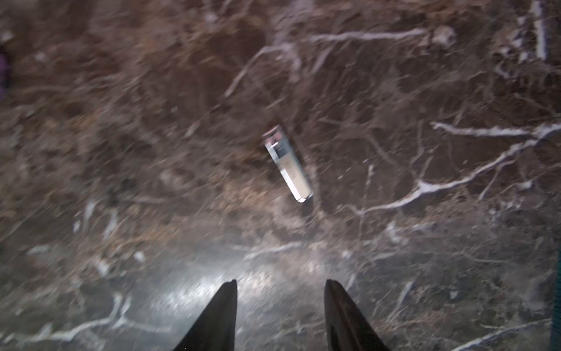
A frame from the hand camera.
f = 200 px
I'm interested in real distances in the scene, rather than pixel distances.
- straight-line distance point x=278, y=175 to point x=244, y=138: 4 cm
- depth reading for point x=491, y=106: 15 cm
- viewer distance to point x=244, y=138: 14 cm
- point x=207, y=184 z distance from camera: 15 cm
- point x=192, y=12 depth estimate: 13 cm
- d(point x=173, y=279, point x=207, y=184): 8 cm
